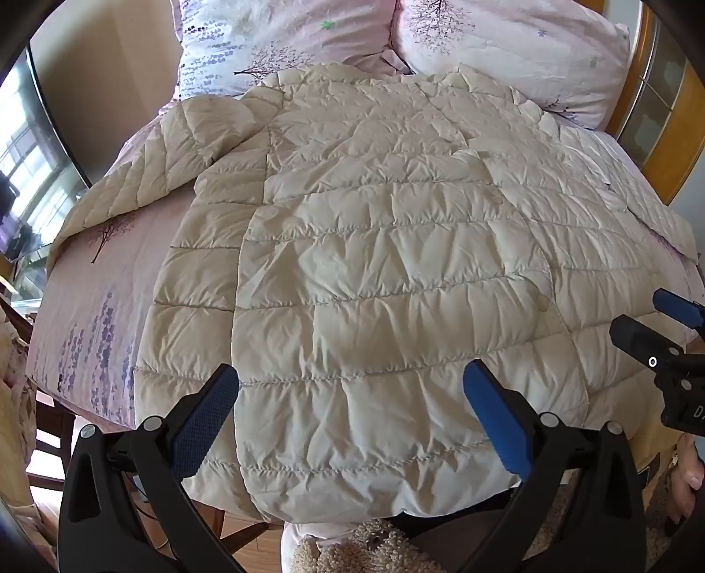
Q1. Is it more than 30 centimetres from the camera to the jacket at column 375, row 287? Answer yes or no.
A1. no

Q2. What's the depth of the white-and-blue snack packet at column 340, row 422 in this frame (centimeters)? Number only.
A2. not in frame

Q3. The surface at column 570, row 400 or the surface at column 509, row 393, which one's closer?
A3. surface at column 509, row 393

